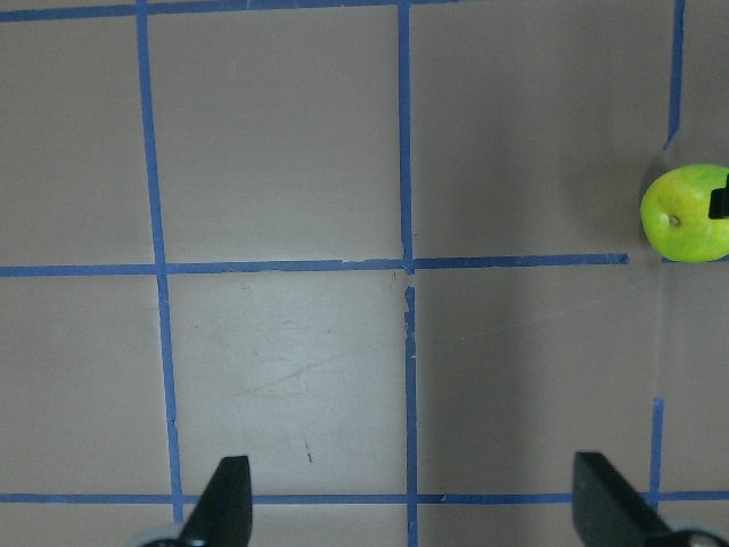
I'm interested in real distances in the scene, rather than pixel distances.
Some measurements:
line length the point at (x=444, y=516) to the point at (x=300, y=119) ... 42 cm
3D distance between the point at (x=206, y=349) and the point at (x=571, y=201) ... 38 cm
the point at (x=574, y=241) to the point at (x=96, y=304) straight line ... 47 cm
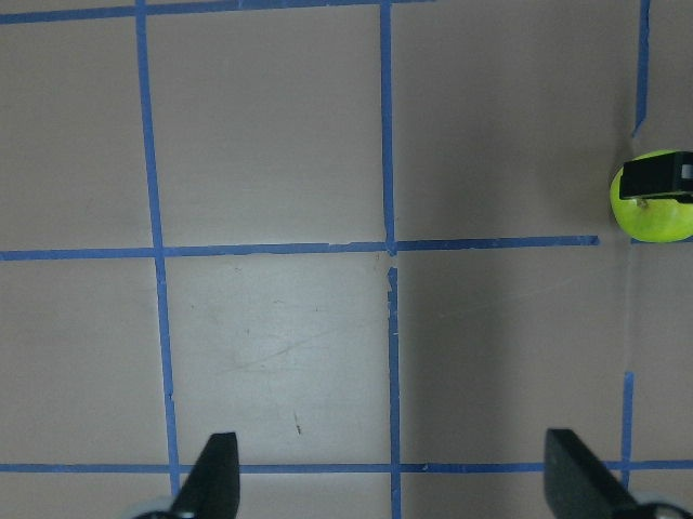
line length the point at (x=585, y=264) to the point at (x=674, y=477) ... 25 cm
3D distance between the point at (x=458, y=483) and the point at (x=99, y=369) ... 41 cm
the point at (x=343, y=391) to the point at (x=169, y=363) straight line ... 19 cm
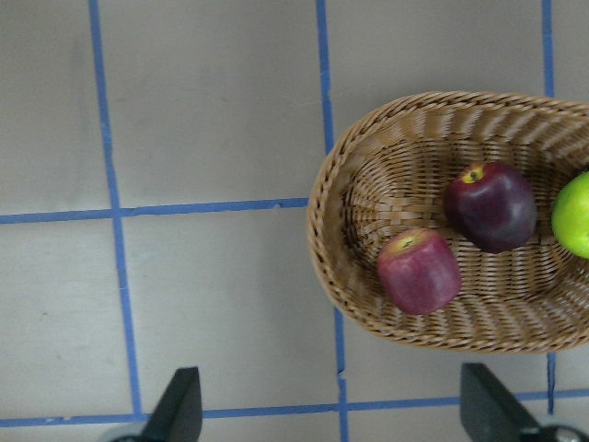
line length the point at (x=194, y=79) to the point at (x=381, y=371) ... 38 cm
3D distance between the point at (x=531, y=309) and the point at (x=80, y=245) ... 48 cm
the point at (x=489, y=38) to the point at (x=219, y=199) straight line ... 33 cm
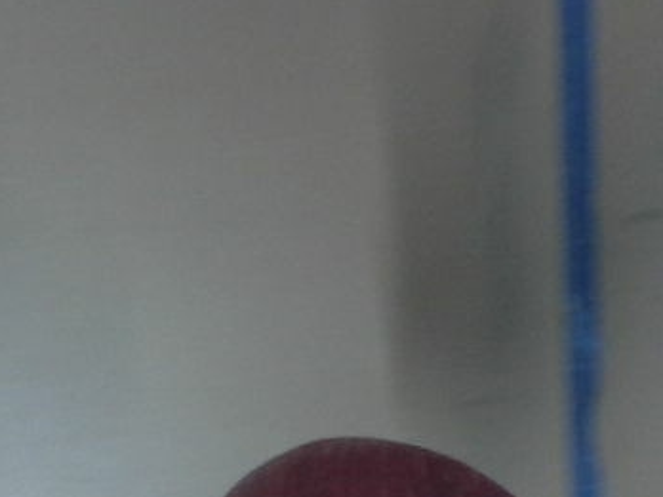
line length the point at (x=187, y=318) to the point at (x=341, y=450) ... 12 cm
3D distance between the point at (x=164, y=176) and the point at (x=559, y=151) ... 12 cm
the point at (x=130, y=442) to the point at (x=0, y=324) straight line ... 5 cm
